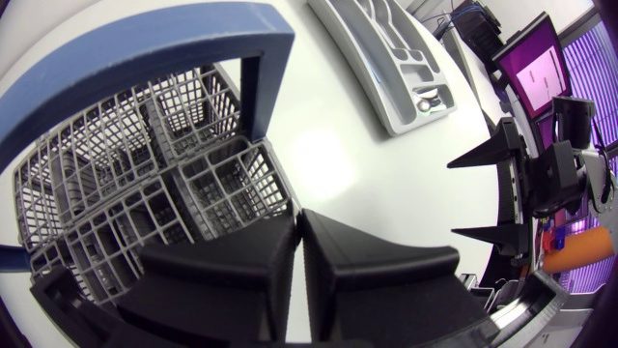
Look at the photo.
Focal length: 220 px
Of the two, point <165, 169> and point <340, 51>, the farther is point <340, 51>.
Measured from the camera, point <382, 18> is forty-four centimetres away.
In the real scene, point <486, 182> and point <174, 164> are separated by sixty-nine centimetres, point to point.
